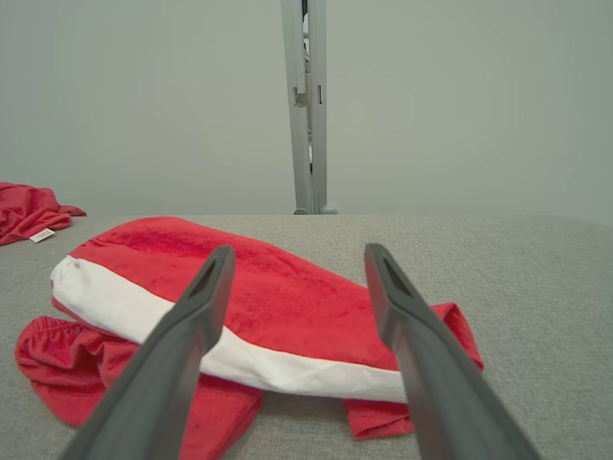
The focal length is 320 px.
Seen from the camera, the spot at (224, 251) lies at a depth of 10 cm.
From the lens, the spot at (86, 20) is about 61 cm away.
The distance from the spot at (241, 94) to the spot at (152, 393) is 68 cm.
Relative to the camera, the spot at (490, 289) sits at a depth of 30 cm.
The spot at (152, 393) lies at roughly 6 cm from the camera.
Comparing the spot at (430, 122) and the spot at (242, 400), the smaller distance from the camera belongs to the spot at (242, 400).
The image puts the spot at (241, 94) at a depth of 65 cm.
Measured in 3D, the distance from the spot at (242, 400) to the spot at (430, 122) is 63 cm.
